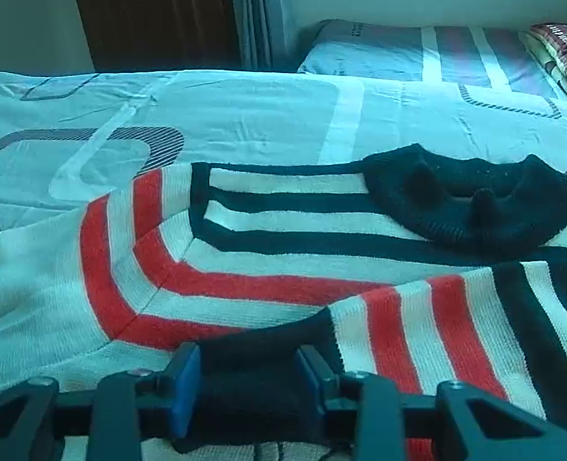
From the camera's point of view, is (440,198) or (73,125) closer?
(440,198)

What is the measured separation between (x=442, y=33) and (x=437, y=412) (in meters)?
1.76

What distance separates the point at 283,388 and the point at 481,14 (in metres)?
1.83

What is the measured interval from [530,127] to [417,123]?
0.366 feet

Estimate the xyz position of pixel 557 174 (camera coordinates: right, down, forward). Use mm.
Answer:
(205, -43, 292)

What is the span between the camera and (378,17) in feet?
5.49

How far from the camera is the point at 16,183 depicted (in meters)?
0.37

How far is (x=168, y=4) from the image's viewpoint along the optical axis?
1.86 meters

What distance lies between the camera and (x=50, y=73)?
6.462 feet

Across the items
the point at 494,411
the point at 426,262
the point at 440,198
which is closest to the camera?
the point at 494,411

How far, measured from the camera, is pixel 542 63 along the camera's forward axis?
1.27 meters

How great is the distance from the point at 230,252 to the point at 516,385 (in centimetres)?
17.1

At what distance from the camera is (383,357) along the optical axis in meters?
0.19

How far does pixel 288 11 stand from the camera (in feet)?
5.55

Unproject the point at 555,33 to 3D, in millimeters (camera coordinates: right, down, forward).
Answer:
(901, -647, 1189)

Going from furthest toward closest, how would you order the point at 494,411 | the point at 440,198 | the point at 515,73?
the point at 515,73 > the point at 440,198 > the point at 494,411

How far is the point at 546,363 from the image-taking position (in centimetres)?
17.3

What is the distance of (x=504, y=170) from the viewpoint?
1.014 feet

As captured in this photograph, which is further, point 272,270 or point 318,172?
point 318,172

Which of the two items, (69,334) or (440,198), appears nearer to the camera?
(69,334)

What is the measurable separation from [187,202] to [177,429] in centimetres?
22.0

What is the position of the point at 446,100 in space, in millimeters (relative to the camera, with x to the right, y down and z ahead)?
(162, -128, 416)

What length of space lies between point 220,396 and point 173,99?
0.37 meters
